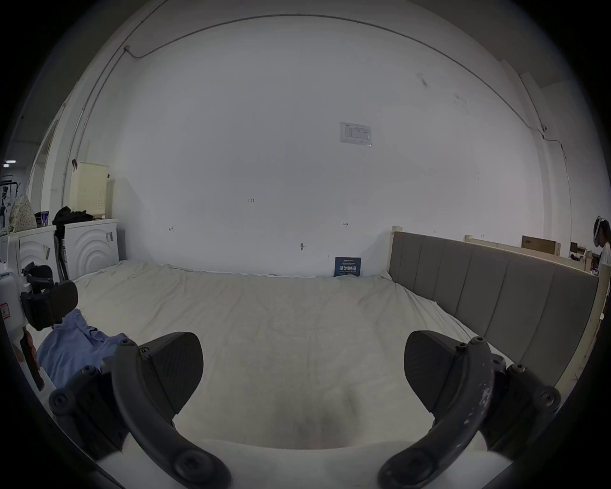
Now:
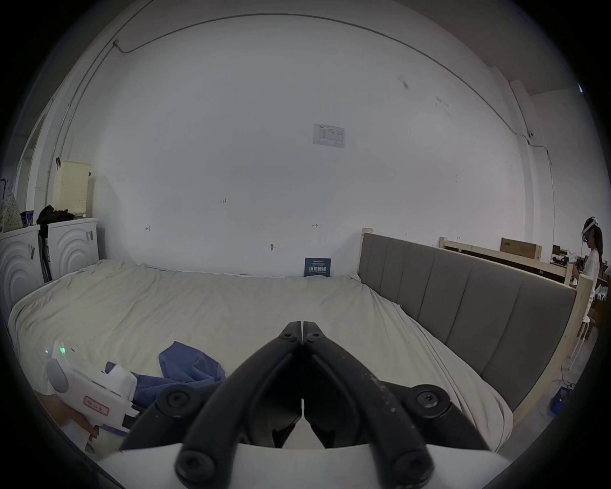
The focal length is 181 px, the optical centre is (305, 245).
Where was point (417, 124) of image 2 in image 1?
[438, 121]
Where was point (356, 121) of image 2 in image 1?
[380, 119]
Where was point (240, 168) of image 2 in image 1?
[267, 167]
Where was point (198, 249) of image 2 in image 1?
[225, 250]
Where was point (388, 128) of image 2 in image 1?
[411, 126]
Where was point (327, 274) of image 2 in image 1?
[358, 274]
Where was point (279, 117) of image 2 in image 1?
[304, 116]
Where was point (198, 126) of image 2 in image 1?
[222, 126]
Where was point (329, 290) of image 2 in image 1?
[363, 290]
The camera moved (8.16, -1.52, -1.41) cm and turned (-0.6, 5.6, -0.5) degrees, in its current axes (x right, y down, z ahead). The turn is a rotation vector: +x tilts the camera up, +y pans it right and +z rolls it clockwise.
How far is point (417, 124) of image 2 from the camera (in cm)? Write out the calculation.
In image 1: (438, 121)
Lens distortion: too large to triangulate
Depth ≈ 116.1 cm
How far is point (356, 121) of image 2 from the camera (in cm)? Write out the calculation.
In image 1: (380, 119)
Lens distortion: too large to triangulate
Depth ≈ 110.4 cm
